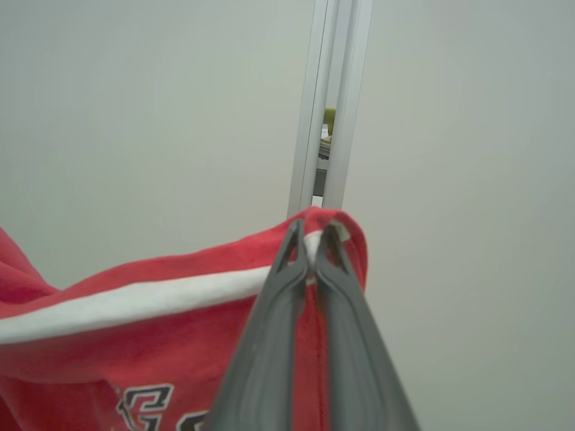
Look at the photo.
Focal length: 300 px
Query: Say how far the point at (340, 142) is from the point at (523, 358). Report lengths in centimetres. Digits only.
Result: 46.6
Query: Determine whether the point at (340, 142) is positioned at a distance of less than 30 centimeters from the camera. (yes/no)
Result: no
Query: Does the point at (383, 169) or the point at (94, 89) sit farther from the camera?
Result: point at (94, 89)
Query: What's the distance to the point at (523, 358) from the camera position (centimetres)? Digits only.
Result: 41.3
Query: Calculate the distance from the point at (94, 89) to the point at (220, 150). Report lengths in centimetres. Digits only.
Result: 28.5
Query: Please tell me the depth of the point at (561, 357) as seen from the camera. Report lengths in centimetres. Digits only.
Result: 39.6
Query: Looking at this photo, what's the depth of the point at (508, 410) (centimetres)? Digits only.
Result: 42.0
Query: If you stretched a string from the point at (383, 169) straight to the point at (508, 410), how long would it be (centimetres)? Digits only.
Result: 45.9
